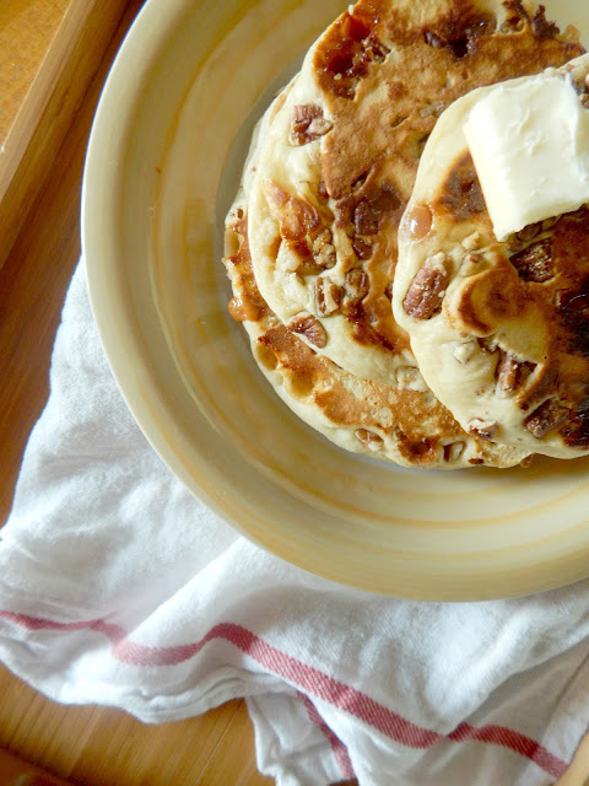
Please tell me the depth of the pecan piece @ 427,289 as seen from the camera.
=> About 11.9 in
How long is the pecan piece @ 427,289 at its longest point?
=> About 0.7 in
